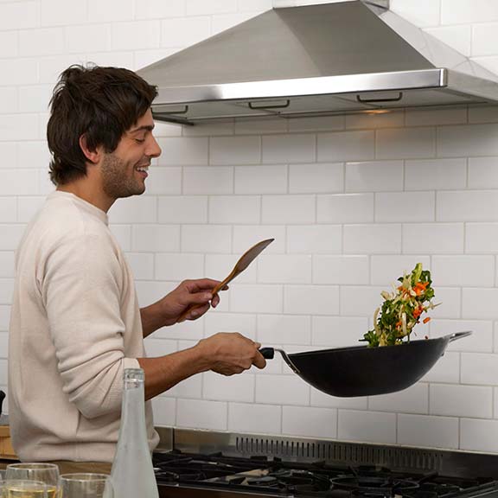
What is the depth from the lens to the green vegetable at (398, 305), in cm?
405.1
